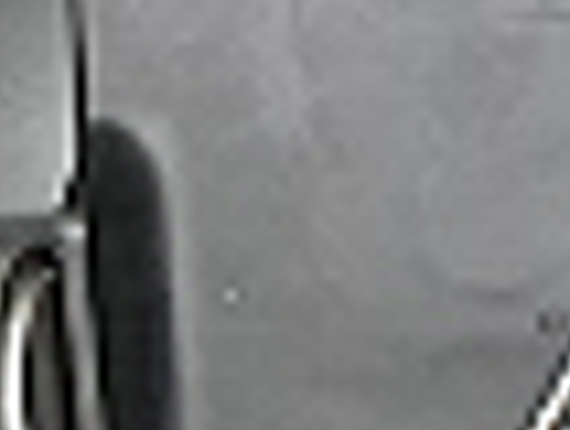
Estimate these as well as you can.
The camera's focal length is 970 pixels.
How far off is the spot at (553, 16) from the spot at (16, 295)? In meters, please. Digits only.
0.227
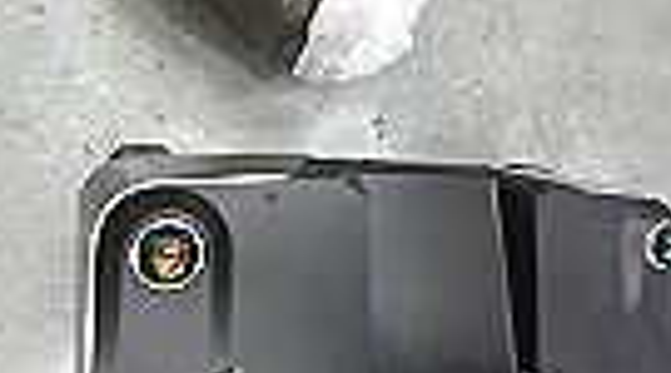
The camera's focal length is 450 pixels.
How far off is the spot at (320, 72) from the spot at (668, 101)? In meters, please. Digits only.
0.865
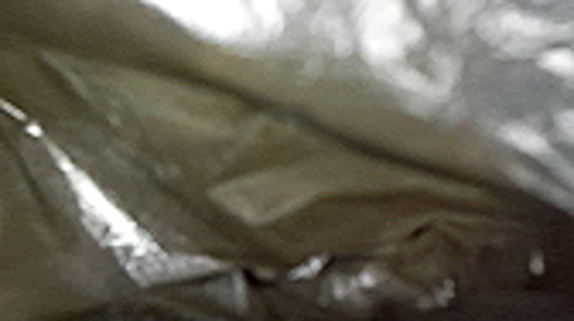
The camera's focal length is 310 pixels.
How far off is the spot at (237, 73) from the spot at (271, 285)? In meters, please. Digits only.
0.119
